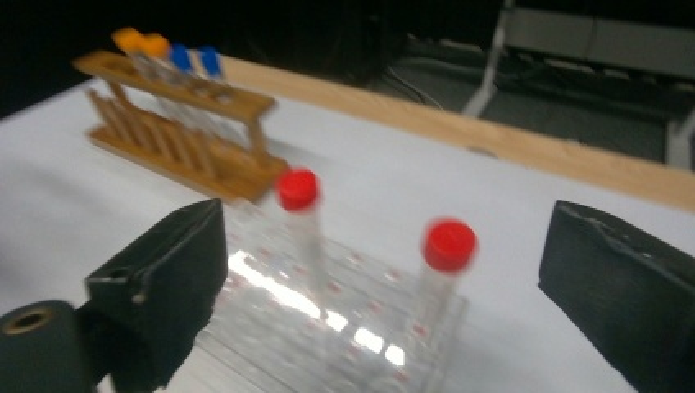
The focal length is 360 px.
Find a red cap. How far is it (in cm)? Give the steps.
Position in the image: (449, 241)
Edge pixels: (437, 270), (459, 221)
Size in the image = sqrt((459 - 437)**2 + (270 - 221)**2) = 54 px
Real size ~ 2.2 cm
Distance from the camera = focal length * real size / size in the image = 360 * 2.2 / 54 = 14.7 cm
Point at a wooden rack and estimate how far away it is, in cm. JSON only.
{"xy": [233, 171], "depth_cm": 35.0}
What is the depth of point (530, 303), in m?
0.257
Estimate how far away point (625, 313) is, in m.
0.068
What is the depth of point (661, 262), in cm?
6.3
